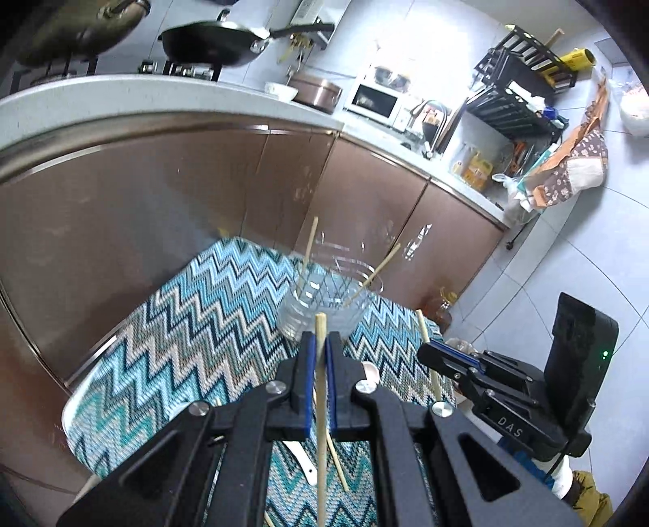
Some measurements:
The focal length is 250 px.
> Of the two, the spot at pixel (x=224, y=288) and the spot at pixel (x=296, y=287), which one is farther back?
spot at pixel (x=224, y=288)
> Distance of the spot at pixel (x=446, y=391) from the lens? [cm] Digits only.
41.4
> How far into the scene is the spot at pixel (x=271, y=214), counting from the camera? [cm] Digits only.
79.0
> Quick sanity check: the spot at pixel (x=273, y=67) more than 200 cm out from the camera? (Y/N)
N
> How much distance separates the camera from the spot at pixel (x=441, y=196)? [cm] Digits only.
96.5
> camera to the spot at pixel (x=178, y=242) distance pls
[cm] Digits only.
39.3
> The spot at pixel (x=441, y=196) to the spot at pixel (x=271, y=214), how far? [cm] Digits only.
72.5
